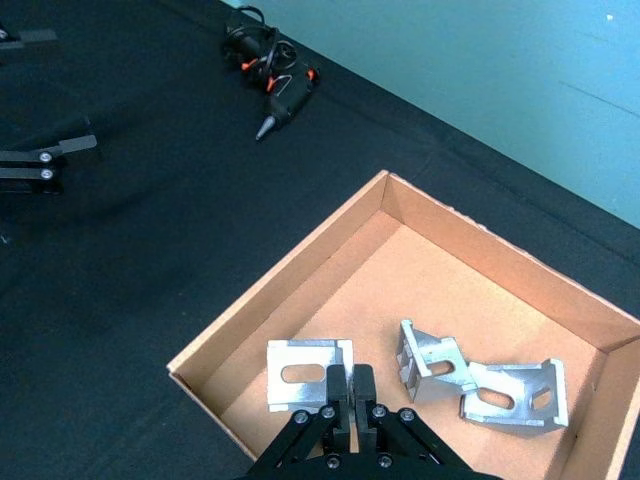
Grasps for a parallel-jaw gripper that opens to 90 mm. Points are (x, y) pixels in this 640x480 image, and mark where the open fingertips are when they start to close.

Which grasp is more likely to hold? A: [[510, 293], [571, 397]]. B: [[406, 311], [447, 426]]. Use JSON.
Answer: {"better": "B", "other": "slips"}

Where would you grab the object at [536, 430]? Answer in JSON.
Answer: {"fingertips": [[453, 432], [455, 322]]}

